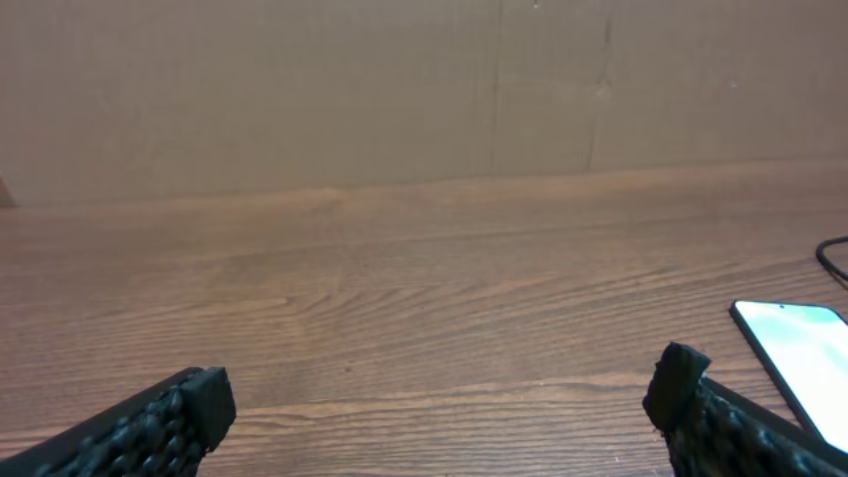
Question: What left-right shift would put the TCP in line with the phone?
[A] right by 0.283 m
[B] left by 0.283 m
Answer: A

Question: What is the projected distance from the fingertips to the phone along the approach direction?
[A] 0.127 m
[B] 0.424 m
[C] 0.190 m
[D] 0.284 m
Answer: C

